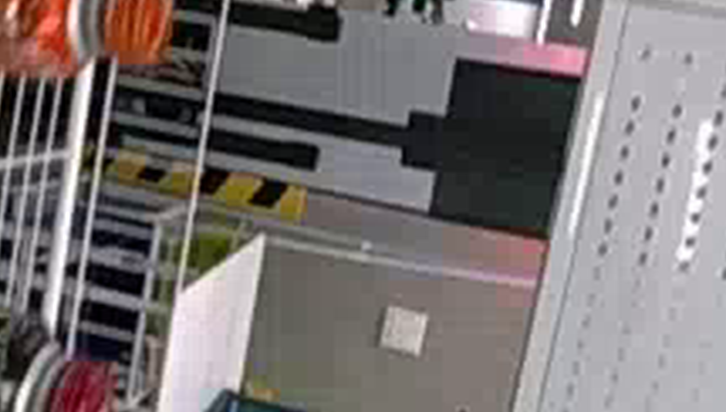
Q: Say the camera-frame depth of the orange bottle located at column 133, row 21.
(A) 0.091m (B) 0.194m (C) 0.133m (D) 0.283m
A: D
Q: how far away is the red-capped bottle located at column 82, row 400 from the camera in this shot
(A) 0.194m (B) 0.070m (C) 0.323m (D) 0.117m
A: C
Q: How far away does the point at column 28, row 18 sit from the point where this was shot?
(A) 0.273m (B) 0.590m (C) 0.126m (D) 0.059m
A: A
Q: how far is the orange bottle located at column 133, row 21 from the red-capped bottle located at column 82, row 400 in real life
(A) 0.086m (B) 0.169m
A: B
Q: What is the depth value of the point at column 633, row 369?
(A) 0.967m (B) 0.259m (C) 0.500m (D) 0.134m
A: C
